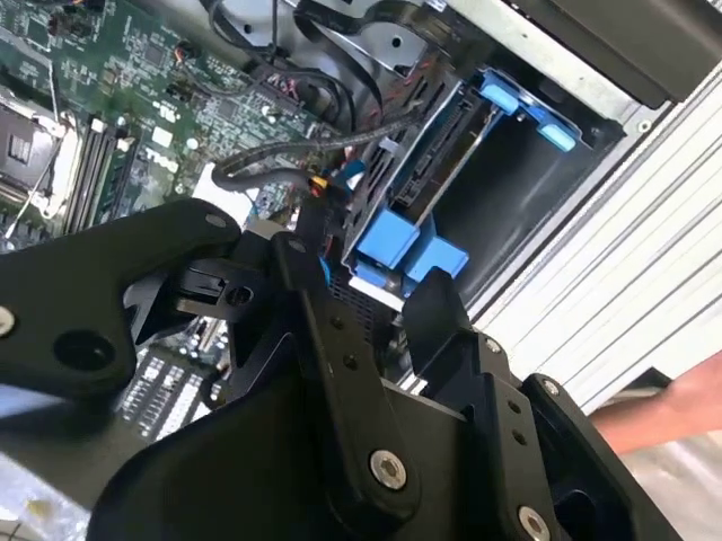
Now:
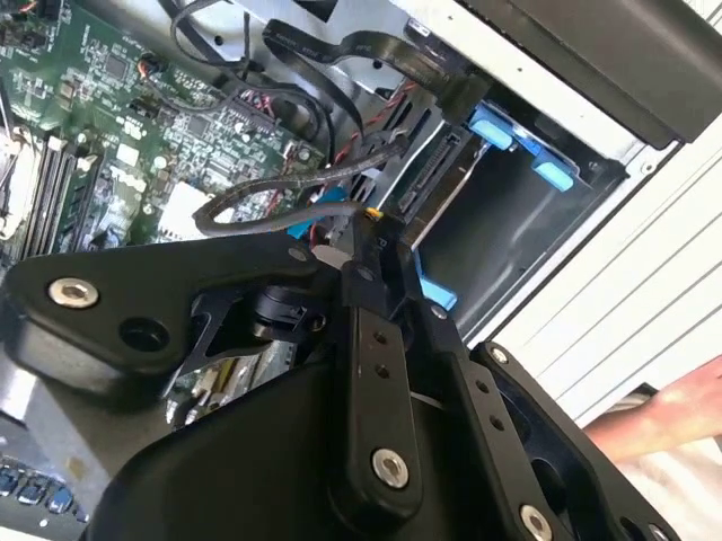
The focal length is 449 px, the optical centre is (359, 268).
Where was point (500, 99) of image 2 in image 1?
[508, 67]
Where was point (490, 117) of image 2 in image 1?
[498, 82]
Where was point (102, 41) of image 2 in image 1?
[142, 30]
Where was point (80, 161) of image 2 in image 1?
[120, 142]
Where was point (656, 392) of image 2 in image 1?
[670, 382]
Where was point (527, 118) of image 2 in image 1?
[533, 84]
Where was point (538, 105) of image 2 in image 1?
[542, 69]
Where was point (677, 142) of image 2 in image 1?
[670, 102]
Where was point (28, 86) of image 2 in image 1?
[74, 73]
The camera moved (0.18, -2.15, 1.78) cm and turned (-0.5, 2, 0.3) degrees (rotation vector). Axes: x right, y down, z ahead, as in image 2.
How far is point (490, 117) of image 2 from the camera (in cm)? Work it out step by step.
In image 1: (498, 82)
Lens distortion: small
Without the rotation = (498, 82) rotated by (0.5, -2, -0.3) degrees = (480, 79)
Shift in y = 79 - 117 = -38 px
Pixels from centre = 79 - 268 = -189 px
Depth = (focal length × move down - pixels from centre × move ahead) / shift = (449 × (-2.15) - (-189) × 1.78) / (-38) = (-965.35 - (-336.42)) / (-38) = -628.93 / (-38) = 16.6 cm
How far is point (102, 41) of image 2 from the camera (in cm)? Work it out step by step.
In image 1: (142, 30)
Lens distortion: small
Without the rotation = (142, 30) rotated by (0.5, -2, -0.3) degrees = (120, 22)
Shift in y = 22 - 41 = -19 px
Pixels from centre = 22 - 268 = -246 px
Depth = (focal length × move down - pixels from centre × move ahead) / shift = (449 × (-2.15) - (-246) × 1.78) / (-19) = (-965.35 - (-437.88)) / (-19) = -527.47 / (-19) = 27.8 cm
